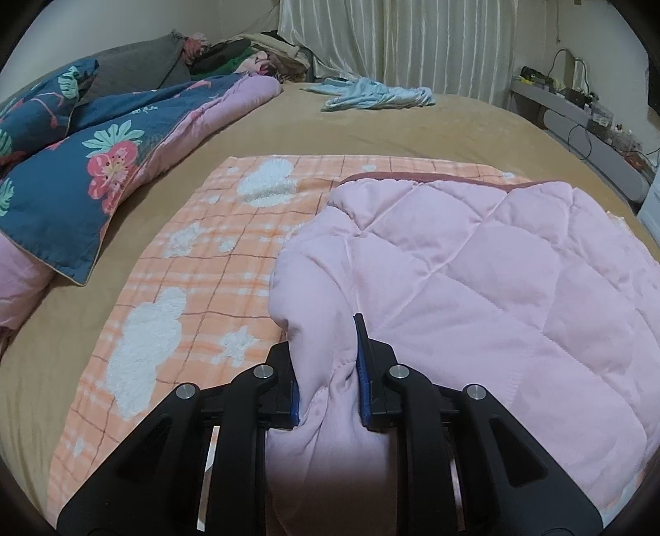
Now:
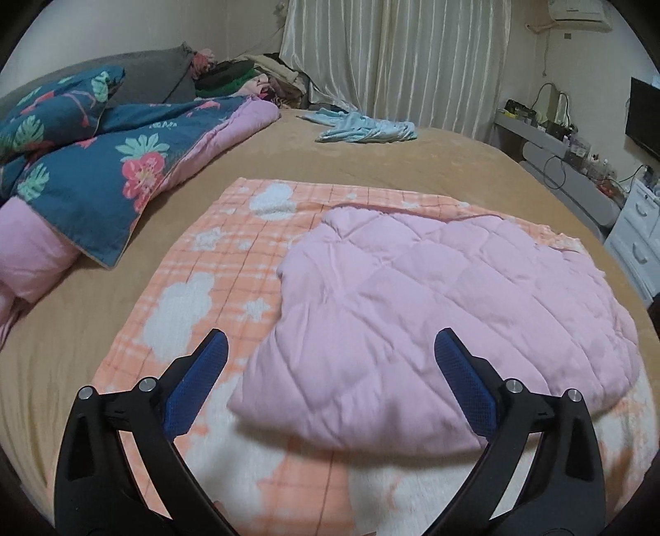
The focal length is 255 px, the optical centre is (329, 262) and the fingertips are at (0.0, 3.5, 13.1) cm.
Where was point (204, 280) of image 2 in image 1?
[175, 299]
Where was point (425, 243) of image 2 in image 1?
[491, 227]
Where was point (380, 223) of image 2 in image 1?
[416, 198]
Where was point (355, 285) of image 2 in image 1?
[392, 313]
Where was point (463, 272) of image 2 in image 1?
[560, 281]
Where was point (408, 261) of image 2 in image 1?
[473, 262]
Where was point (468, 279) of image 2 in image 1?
[571, 295]
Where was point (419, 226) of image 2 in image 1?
[475, 198]
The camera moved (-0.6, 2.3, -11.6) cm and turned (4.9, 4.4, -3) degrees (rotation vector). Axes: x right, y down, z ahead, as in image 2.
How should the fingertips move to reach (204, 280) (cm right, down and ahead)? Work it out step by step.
Same point in image 1: (175, 299)
Lens distortion: too large to triangulate
Depth by eye: about 33.2 cm
Right of the camera: about -17.8 cm
Down from the camera: about 2.5 cm
Offset = (right, down, depth) - fingertips = (-17.8, 2.5, 33.2) - (0.0, 3.5, 13.1) = (-17.8, -1.0, 20.1) cm
Would closing now pinch that exact spot? no
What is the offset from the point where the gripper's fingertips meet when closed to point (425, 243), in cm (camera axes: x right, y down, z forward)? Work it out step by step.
Same point in image 1: (491, 227)
Lens distortion: too large to triangulate
Depth by eye: about 26.9 cm
Right of the camera: about 10.7 cm
Down from the camera: about -2.1 cm
Offset = (right, down, depth) - fingertips = (10.7, -2.1, 26.9) - (0.0, 3.5, 13.1) = (10.7, -5.6, 13.8) cm
Would closing now pinch that exact spot? no
